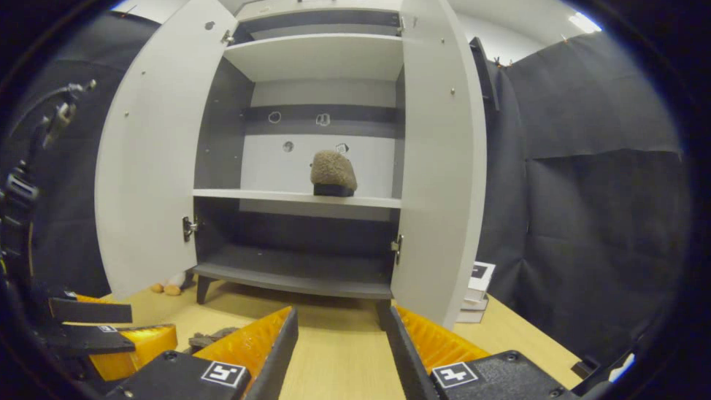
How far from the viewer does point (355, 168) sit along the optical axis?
2.271 feet

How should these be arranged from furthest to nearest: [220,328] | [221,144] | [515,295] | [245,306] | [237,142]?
[515,295] > [237,142] > [221,144] > [245,306] > [220,328]

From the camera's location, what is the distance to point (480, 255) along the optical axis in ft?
3.135

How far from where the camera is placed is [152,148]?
291mm

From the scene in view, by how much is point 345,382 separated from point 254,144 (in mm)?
756

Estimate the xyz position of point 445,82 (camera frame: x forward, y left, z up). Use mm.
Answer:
(219, -103, 153)

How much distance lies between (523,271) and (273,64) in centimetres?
141.2

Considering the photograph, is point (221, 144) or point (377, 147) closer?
point (221, 144)

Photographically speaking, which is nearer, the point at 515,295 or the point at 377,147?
the point at 377,147

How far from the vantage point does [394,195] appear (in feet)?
2.062

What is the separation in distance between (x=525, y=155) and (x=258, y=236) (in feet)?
4.068

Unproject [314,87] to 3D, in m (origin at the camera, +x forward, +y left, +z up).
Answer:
(0.679, 0.126, 0.427)

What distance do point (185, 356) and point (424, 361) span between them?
4.15 inches

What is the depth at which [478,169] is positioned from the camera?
0.567 feet

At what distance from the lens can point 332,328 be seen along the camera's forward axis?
1.377 ft

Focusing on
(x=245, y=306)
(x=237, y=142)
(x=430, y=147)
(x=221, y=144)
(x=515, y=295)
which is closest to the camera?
(x=430, y=147)

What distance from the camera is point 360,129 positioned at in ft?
2.242

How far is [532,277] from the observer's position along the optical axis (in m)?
0.812

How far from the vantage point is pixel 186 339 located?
280 mm

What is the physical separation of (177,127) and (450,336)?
548mm

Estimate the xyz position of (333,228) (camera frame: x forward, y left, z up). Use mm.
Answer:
(679, 66, -96)

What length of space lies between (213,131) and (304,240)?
0.445m

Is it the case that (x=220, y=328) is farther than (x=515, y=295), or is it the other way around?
(x=515, y=295)
